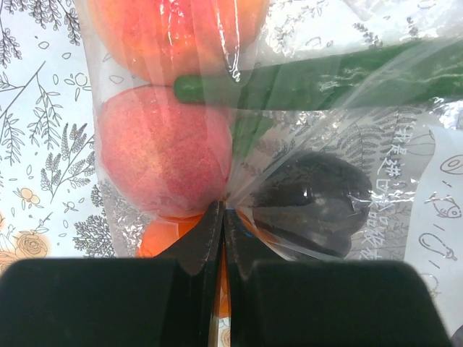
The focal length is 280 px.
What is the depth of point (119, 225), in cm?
22.3
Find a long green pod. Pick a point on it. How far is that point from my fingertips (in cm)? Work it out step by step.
Where the fingertips would meet: at (223, 210), depth ≈ 14.9 cm
Long green pod: at (414, 71), depth ≈ 16.0 cm
Forward = object depth - fingertip depth = 16.0 - 14.9 = 1.1 cm
Right of the fingertips ≈ 10.9 cm
Down from the fingertips ≈ -7.7 cm
Distance = √(forward² + right² + down²) = √(1.1² + 10.9² + (-7.7)²) = 13.4 cm
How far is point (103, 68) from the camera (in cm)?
17.9
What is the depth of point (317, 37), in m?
0.159
